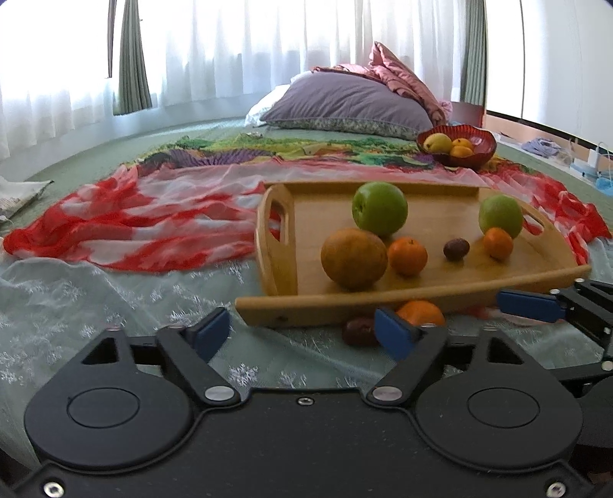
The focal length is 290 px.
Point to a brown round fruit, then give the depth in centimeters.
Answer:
(353,258), 20.3 centimeters

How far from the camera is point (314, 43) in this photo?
54.70 inches

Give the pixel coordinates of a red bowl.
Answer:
[478,153]

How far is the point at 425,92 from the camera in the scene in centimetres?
101.5

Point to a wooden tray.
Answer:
(447, 300)

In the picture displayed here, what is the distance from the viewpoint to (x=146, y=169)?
52.6 centimetres

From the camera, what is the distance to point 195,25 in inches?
49.34

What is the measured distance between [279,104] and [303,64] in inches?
26.19

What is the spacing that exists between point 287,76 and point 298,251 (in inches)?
61.84

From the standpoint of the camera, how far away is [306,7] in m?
1.262

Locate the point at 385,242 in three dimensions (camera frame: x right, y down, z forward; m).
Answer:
(0.083, 0.002, 0.291)

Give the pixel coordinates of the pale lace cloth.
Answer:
[96, 306]

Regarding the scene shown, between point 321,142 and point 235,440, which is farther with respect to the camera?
point 321,142

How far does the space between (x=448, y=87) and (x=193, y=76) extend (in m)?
1.637

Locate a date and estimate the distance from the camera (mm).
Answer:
[455, 249], 250 mm

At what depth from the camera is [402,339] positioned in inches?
4.13

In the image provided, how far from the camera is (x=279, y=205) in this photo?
0.334 metres

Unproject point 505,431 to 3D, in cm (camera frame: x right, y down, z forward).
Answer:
(4.1, 4.0, 3.8)

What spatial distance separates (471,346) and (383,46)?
1.409 meters

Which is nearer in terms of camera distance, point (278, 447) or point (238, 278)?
point (278, 447)

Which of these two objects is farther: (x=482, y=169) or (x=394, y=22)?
(x=394, y=22)

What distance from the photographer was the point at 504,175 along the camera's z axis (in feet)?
1.716
